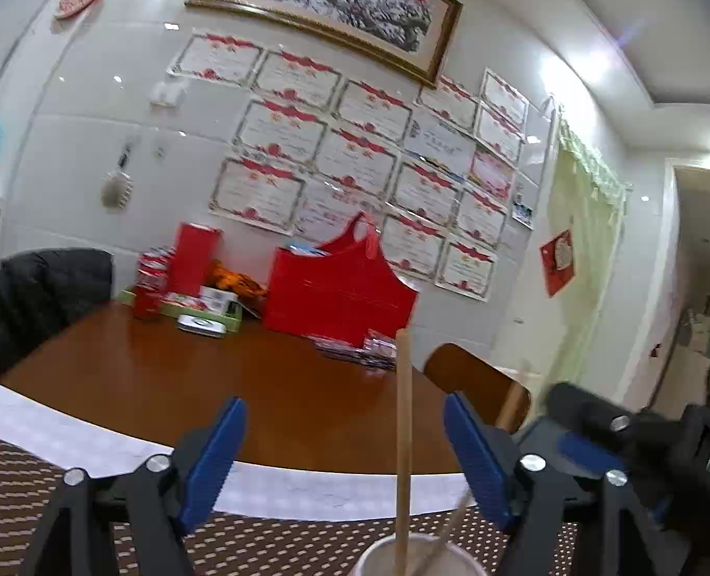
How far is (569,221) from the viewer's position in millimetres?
1521

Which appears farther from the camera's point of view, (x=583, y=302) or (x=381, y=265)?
(x=583, y=302)

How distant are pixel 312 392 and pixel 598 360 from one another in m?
2.016

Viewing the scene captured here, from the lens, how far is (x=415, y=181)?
106.2cm

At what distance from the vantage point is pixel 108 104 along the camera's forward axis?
0.665 m

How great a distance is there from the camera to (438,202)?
1106 mm

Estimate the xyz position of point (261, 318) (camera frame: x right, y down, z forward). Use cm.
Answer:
(-25.4, 8.2, 83.8)

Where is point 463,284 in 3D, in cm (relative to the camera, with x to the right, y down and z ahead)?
(42.7, -1.8, 120.9)

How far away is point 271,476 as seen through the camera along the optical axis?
0.914 ft

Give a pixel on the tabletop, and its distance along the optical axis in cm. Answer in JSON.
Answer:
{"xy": [237, 383], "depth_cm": 46.1}

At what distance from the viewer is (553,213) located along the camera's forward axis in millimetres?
1441

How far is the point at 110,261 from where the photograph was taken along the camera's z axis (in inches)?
23.44

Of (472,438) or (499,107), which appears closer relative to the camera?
(472,438)

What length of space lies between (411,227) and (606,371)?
166.1cm

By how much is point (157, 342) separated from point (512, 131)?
1.477 meters

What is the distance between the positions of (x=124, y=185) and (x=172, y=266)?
0.358m

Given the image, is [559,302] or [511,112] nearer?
[511,112]

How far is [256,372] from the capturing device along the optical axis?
0.523m
